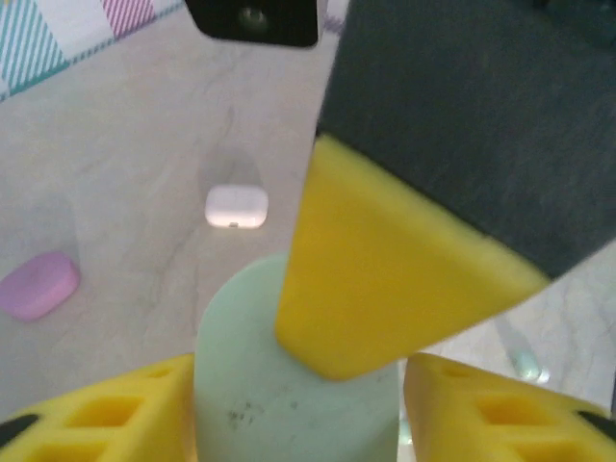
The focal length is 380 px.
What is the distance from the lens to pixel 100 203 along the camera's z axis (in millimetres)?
380

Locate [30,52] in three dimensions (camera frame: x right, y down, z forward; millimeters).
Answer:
(-367, -242, 504)

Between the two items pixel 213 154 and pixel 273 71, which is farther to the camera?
pixel 273 71

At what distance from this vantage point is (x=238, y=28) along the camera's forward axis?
4.94 inches

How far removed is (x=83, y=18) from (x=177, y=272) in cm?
45.2

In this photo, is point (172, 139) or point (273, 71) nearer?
point (172, 139)

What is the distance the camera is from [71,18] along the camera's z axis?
20.83 inches

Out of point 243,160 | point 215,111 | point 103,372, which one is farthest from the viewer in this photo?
point 215,111

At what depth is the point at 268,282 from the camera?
3.19 inches

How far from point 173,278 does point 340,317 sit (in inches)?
11.69

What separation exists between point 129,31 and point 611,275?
727 mm

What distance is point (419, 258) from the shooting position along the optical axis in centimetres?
4.8

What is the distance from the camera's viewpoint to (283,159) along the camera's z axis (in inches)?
16.72

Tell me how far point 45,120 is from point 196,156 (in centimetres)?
20.2

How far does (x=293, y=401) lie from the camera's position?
6.9cm

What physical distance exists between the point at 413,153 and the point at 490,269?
0.054 feet

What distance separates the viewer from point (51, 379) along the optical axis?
11.02 inches

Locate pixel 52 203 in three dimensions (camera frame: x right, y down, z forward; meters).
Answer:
(-0.253, -0.029, 0.379)

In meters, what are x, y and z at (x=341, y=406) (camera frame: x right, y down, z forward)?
(0.007, 0.032, 0.068)

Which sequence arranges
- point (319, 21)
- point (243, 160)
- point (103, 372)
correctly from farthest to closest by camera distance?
point (243, 160), point (103, 372), point (319, 21)

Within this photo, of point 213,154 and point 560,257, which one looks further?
point 213,154

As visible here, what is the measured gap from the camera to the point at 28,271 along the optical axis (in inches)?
11.96

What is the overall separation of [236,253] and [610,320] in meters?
0.33
